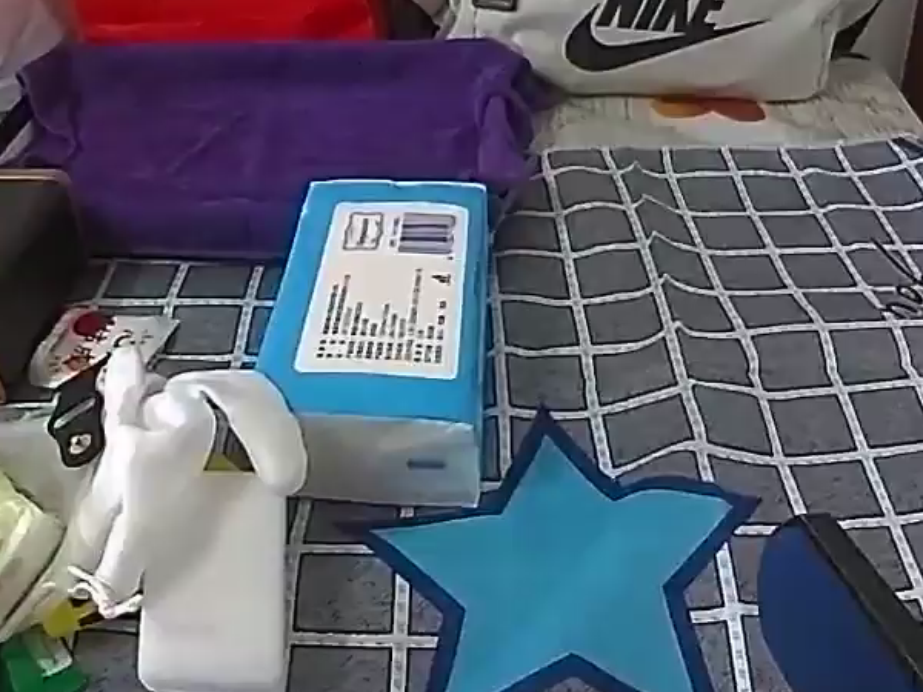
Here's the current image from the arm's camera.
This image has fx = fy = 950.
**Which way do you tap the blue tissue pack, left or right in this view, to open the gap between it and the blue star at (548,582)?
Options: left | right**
left

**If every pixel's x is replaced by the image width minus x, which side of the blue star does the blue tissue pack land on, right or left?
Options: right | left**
right

